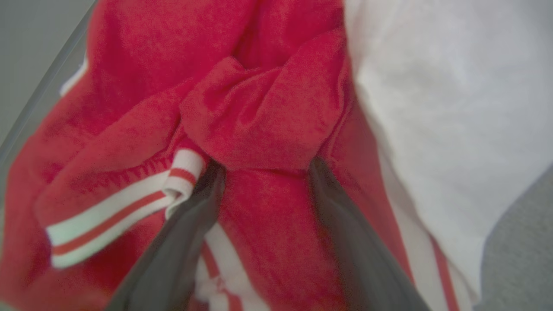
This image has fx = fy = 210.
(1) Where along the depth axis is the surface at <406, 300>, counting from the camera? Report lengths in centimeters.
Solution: Its depth is about 5 centimeters.
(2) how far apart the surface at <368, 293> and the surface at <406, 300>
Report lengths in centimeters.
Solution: It comes to 1 centimeter.
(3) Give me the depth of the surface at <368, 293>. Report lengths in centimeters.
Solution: Estimated at 5 centimeters.
